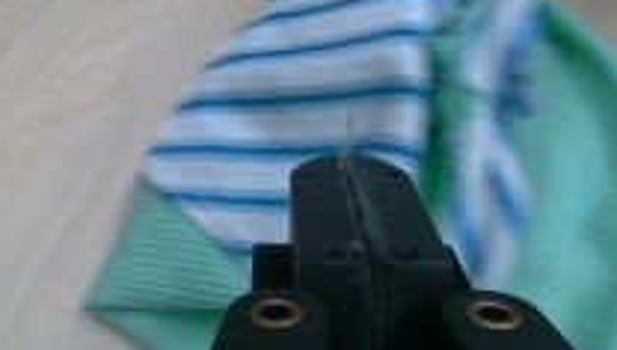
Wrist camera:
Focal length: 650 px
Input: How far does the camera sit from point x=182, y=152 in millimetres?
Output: Approximately 209 mm
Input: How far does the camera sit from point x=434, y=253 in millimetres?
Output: Approximately 79 mm
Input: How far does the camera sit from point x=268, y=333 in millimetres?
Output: Approximately 68 mm
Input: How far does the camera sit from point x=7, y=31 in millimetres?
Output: Approximately 235 mm
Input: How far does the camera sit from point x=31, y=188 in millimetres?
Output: Approximately 203 mm
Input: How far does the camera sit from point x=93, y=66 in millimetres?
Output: Approximately 228 mm
